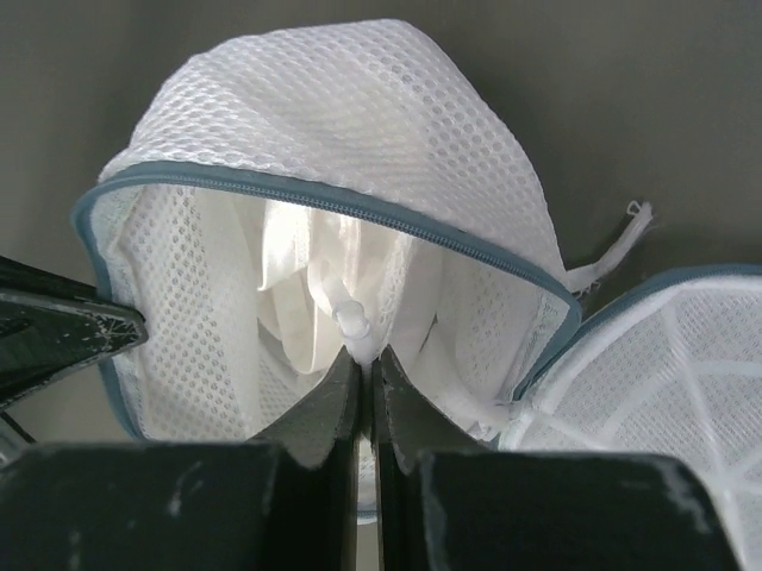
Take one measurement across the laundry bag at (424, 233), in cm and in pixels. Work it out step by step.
Physical span ≈ 20.6 cm
Edge pixels: (76, 225), (635, 239)
Apparent span = √((635 − 76)² + (239 − 225)²) = 559 px
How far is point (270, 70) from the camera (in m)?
0.13
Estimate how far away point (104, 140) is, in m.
0.27
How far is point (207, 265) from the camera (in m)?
0.17
